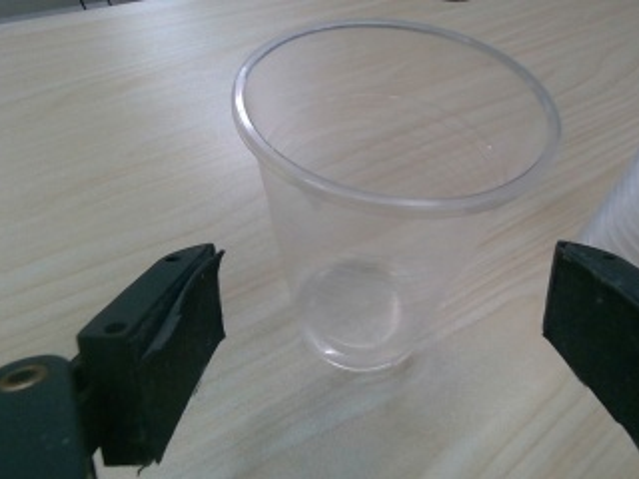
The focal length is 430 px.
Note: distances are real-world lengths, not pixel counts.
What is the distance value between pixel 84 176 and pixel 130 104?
0.195 ft

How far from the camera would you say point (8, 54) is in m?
0.27

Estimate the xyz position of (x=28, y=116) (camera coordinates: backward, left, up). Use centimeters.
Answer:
(-23.1, 15.1, 6.4)

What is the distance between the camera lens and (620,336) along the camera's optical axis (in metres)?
0.07

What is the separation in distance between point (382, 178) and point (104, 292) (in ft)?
0.43

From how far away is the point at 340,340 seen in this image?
15.4cm

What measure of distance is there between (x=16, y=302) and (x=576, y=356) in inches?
7.04

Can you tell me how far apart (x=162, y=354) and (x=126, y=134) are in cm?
18.5

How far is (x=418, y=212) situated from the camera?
0.07 meters

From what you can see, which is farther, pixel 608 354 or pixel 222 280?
pixel 222 280

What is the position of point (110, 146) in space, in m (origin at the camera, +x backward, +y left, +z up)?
(-0.219, 0.103, 0.046)

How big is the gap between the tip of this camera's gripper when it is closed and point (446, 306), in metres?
0.07

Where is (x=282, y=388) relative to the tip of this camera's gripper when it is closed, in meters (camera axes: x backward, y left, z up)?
(-0.032, 0.028, -0.043)

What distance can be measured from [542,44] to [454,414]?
297 millimetres

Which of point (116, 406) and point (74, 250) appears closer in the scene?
point (116, 406)

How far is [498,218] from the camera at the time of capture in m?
0.20

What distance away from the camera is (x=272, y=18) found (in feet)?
1.04

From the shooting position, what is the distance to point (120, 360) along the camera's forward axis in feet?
0.21

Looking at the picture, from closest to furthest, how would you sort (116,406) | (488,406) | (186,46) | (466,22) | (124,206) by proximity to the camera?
(116,406), (488,406), (124,206), (186,46), (466,22)

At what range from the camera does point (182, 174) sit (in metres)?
0.21

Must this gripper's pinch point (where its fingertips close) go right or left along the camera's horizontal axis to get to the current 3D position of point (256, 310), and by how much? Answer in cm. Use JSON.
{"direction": "left", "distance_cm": 3.9}

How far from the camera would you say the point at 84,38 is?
0.29m

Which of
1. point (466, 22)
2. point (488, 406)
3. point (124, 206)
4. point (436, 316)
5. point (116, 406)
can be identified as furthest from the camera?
point (466, 22)

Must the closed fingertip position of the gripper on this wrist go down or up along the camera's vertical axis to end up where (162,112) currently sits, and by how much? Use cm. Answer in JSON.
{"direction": "up", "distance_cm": 7.5}

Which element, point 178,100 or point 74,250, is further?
point 178,100

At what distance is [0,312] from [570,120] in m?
0.30

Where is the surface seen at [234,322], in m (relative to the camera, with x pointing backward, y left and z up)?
(-0.159, 0.031, -0.030)
